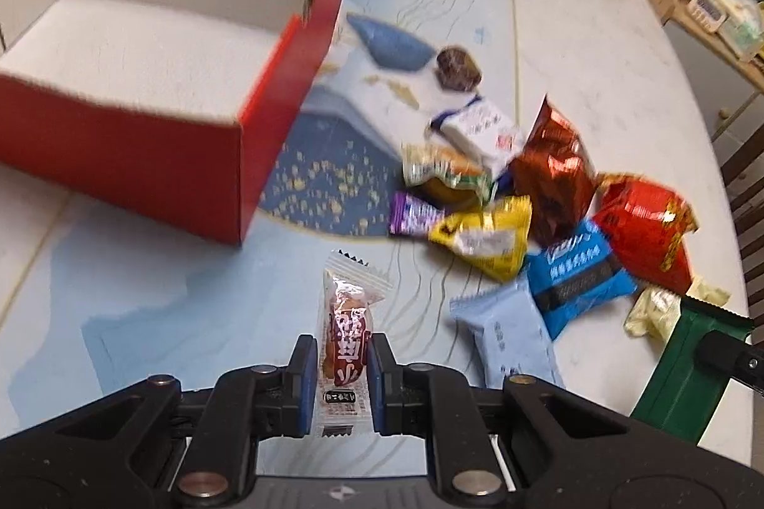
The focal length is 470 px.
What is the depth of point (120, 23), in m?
0.34
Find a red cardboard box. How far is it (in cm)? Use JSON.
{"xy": [128, 52], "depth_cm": 32.9}
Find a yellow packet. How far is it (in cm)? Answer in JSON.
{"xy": [493, 237], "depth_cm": 26.9}
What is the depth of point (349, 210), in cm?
29.8
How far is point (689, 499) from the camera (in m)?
0.04
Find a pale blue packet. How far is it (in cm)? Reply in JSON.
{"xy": [513, 341], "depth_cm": 25.2}
